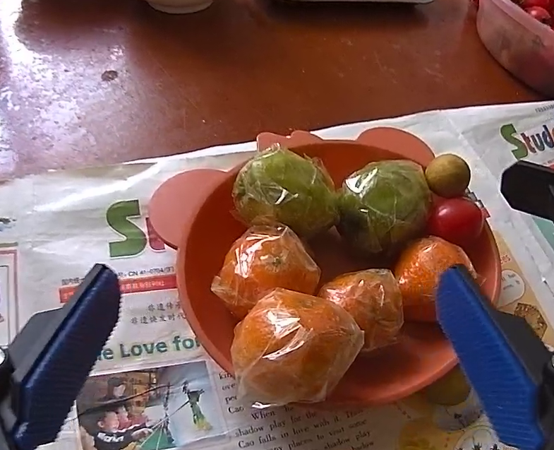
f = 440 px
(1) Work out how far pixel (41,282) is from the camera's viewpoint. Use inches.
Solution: approx. 7.3 in
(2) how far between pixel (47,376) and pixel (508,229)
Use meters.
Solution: approx. 0.258 m
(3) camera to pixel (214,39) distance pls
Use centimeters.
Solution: approx. 32.1 cm
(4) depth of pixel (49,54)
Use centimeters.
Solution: approx. 28.7 cm
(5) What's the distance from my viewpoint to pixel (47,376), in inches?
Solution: approx. 2.9 in
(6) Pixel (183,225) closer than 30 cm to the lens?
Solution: yes
